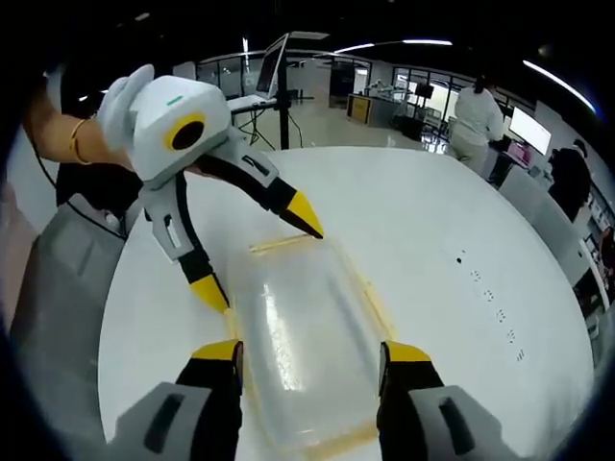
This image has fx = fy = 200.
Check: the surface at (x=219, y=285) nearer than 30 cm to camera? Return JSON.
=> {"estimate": true}
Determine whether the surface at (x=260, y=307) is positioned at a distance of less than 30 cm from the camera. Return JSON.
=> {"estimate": true}
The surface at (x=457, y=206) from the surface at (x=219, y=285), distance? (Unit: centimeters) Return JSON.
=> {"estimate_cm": 52.5}
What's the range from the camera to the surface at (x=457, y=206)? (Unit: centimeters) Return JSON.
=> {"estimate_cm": 40.0}
